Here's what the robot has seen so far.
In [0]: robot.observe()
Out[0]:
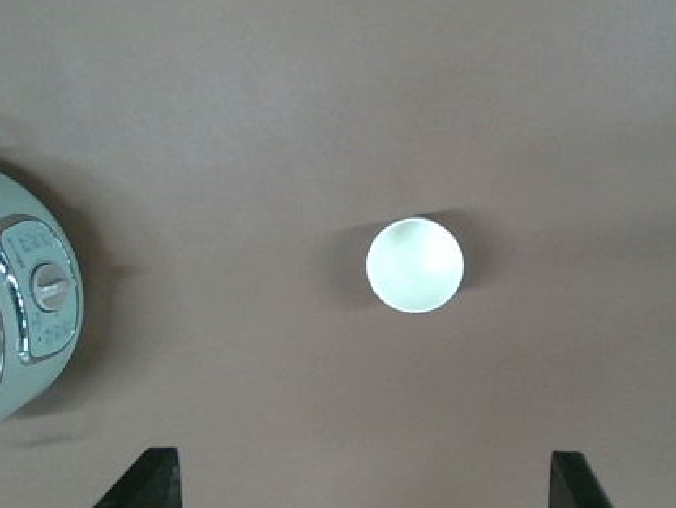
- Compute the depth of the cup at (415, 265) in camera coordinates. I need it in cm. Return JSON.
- {"result_cm": 54.9}
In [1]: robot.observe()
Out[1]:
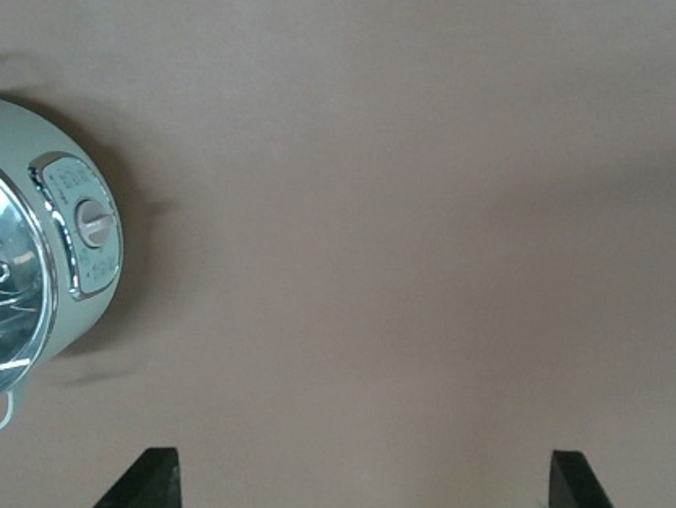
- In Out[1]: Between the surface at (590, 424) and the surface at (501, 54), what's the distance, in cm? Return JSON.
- {"result_cm": 38.6}
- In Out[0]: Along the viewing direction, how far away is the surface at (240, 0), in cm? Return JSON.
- {"result_cm": 55.4}
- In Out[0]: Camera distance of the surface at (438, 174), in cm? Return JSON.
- {"result_cm": 56.3}
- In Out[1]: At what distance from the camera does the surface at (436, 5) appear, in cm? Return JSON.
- {"result_cm": 53.4}
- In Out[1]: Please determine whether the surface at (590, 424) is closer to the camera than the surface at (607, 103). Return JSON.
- {"result": false}
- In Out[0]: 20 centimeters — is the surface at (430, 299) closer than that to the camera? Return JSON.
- {"result": false}
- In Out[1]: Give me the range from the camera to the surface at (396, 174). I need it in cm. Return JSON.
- {"result_cm": 58.1}
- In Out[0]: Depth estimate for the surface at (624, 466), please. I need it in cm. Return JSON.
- {"result_cm": 59.6}
